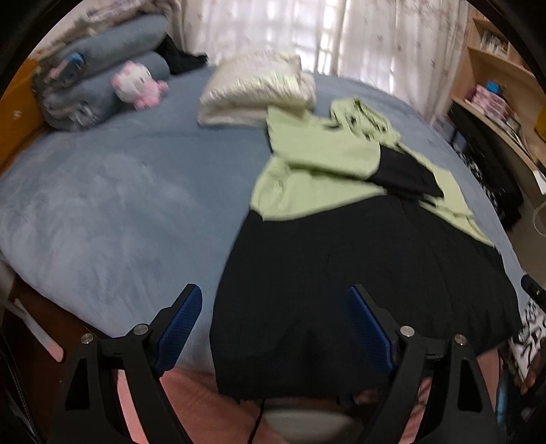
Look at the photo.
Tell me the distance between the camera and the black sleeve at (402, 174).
about 418mm
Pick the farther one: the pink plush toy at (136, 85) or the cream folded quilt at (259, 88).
the pink plush toy
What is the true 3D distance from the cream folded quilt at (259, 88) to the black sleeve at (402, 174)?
about 390mm
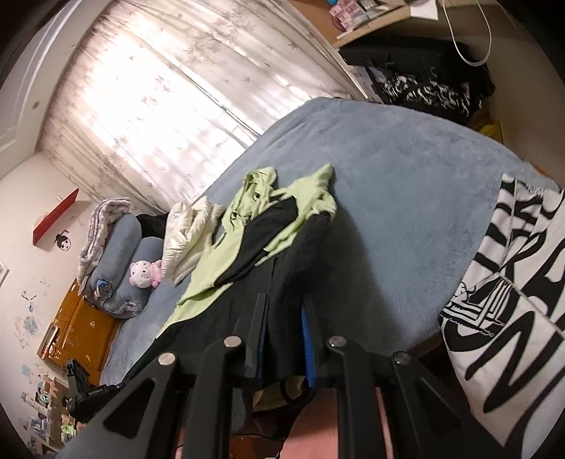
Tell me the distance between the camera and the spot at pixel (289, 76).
about 1124mm
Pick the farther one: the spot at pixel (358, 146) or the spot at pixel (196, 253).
the spot at pixel (196, 253)
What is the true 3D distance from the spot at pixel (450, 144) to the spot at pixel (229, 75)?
about 1426mm
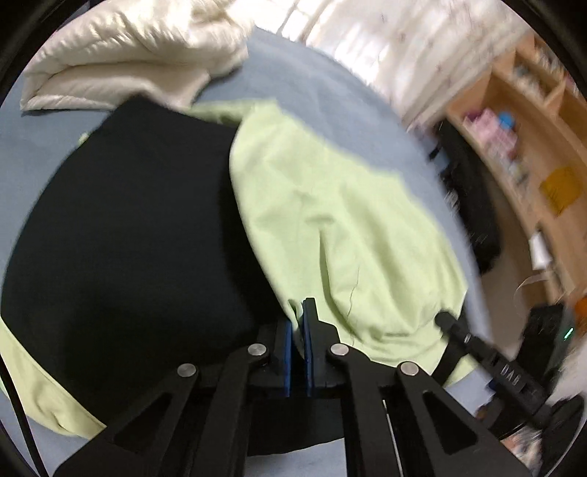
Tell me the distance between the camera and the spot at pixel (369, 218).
about 196mm
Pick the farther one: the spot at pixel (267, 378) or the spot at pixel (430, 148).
the spot at pixel (430, 148)
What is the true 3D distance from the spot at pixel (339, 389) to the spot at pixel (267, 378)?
about 25mm
